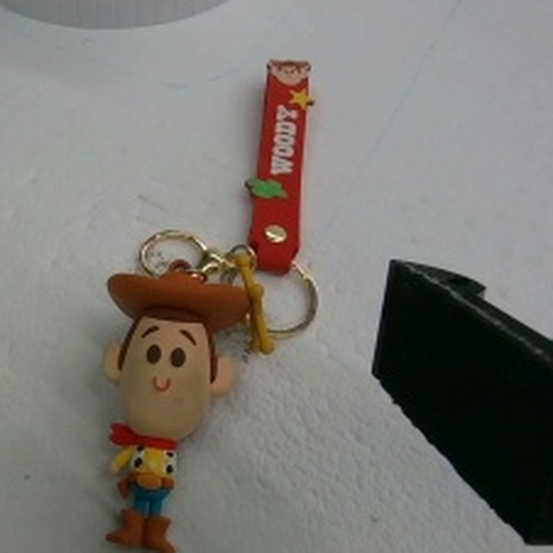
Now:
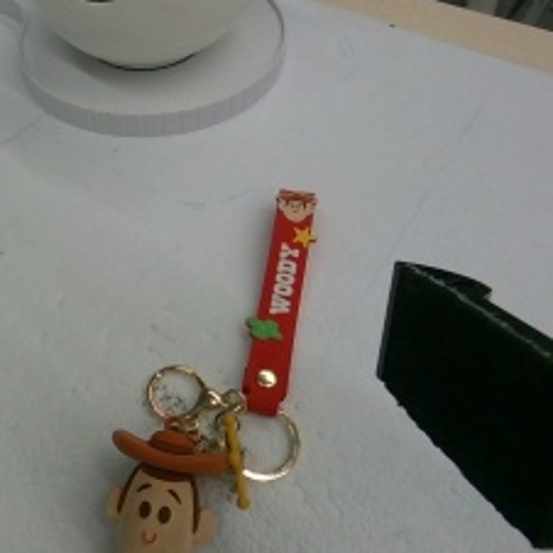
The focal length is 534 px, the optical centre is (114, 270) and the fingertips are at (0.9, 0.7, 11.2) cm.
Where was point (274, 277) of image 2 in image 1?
[272, 139]
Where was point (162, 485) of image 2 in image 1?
[173, 327]
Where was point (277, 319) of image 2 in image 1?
[280, 179]
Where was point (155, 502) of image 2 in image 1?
[166, 345]
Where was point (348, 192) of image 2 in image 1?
[341, 67]
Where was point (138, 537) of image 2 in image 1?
[147, 386]
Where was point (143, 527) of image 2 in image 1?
[152, 374]
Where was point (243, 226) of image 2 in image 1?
[232, 102]
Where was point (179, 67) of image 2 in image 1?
out of view
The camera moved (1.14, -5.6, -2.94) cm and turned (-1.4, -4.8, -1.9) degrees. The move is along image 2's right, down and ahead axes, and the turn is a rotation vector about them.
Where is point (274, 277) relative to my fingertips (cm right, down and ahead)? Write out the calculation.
In image 1: (272, 139)
Lens distortion: small
Without the rotation = (272, 139) rotated by (1.4, 4.8, 1.9) degrees = (328, 127)
Disparity in y = 127 - 277 = -150 px
Pixels from centre = 127 - 270 = -143 px
Depth = (focal length * move down - pixels from centre * move ahead) / disparity = (534 * (-5.6) - (-143) * (-2.94)) / (-150) = (-2990.4 - 420.42) / (-150) = -3410.82 / (-150) = 22.7 cm
Right of the camera = (x - centre x) * depth / focal length = (274 - 114) * 22.7 / 534 = 6.8 cm
Down from the camera = (y - centre y) * depth / focal length = (277 - 270) * 22.7 / 534 = 0.3 cm
From the fingertips = (right, down, depth) - fingertips = (6.8, 0.3, 22.7) - (0.9, 0.7, 11.2) = (5.9, -0.4, 11.5) cm
Is that point where the fingertips would close? no
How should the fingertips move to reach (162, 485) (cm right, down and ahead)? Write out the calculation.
In image 1: (173, 327)
Lens distortion: small
Without the rotation = (173, 327) rotated by (1.4, 4.8, 1.9) degrees = (217, 317)
Disparity in y = 317 - 485 = -168 px
Pixels from centre = 317 - 270 = 47 px
Depth = (focal length * move down - pixels from centre * move ahead) / disparity = (534 * (-5.6) - 47 * (-2.94)) / (-168) = (-2990.4 - (-138.18)) / (-168) = -2852.22 / (-168) = 17.0 cm
Right of the camera = (x - centre x) * depth / focal length = (162 - 114) * 17.0 / 534 = 1.5 cm
Down from the camera = (y - centre y) * depth / focal length = (485 - 270) * 17.0 / 534 = 6.8 cm
From the fingertips = (right, down, depth) - fingertips = (1.5, 6.8, 17.0) - (0.9, 0.7, 11.2) = (0.6, 6.1, 5.8) cm
Is that point where the fingertips would close? no
